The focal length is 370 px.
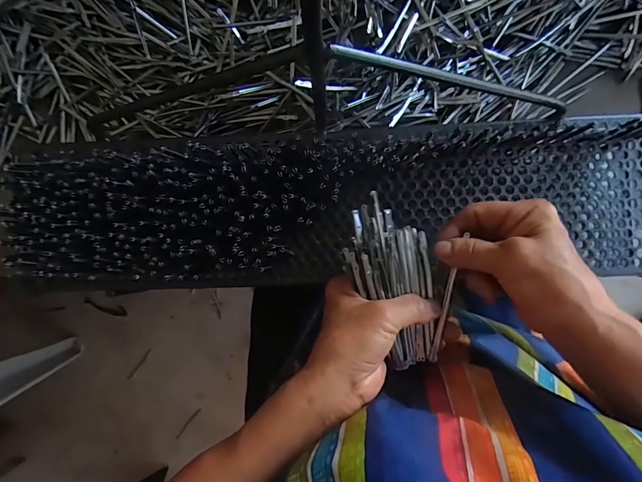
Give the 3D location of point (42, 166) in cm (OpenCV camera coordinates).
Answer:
(-24.5, -6.5, 30.8)

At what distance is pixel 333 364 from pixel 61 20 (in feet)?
1.546

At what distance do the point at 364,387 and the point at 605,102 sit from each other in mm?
420

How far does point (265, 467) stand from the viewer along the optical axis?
0.817 ft

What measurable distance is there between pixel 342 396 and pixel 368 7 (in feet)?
1.156

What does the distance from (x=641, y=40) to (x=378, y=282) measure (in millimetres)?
401

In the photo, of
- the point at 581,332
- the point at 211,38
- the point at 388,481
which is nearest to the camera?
the point at 388,481

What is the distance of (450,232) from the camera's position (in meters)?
0.295

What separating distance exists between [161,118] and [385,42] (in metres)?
0.252

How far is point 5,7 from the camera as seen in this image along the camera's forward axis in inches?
15.48

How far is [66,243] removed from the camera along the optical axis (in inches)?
12.09

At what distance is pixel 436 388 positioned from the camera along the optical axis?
29.8 centimetres

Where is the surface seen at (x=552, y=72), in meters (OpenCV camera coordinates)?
(0.256, -0.187, 0.420)

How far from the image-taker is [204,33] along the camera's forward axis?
1.307 feet

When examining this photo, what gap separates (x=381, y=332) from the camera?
0.258 metres

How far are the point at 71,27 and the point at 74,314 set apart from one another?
78.8 centimetres

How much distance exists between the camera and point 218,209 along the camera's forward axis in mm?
305

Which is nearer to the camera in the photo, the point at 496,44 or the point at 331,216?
the point at 331,216

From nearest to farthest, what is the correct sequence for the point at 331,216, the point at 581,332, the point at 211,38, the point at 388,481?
the point at 388,481, the point at 581,332, the point at 331,216, the point at 211,38

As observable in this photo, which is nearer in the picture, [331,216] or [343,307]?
[343,307]

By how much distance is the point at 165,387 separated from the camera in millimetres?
994

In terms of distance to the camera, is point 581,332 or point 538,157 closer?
point 581,332

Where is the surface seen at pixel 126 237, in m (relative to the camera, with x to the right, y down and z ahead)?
(-0.168, -0.003, 0.306)
